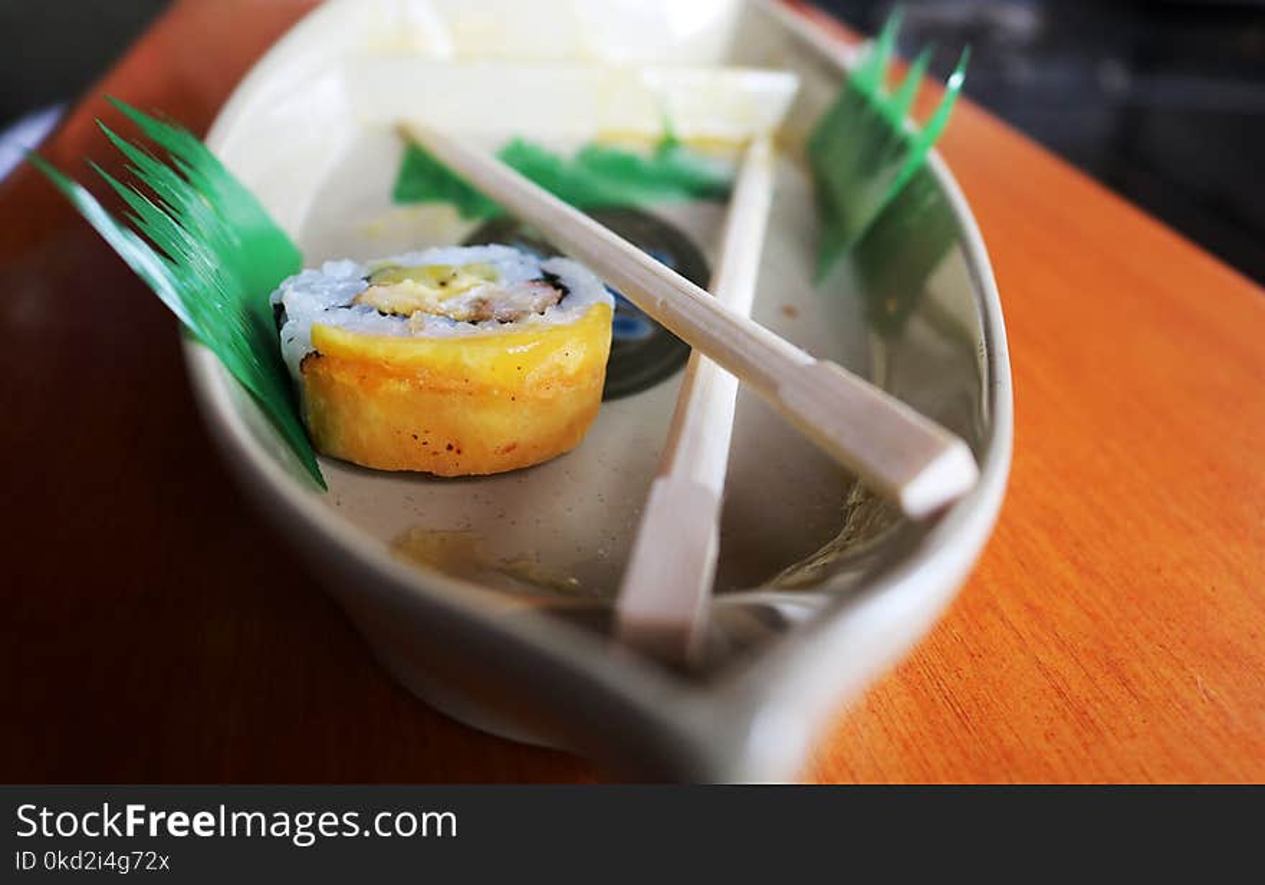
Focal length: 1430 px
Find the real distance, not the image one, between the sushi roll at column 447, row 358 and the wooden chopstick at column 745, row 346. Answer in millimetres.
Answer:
45 mm
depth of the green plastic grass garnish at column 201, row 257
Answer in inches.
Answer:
8.5 in
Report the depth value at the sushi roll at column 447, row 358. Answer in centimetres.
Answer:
21.3 cm
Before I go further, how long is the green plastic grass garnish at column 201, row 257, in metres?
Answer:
0.067 m
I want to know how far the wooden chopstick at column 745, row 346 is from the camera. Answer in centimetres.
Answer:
19.9 cm
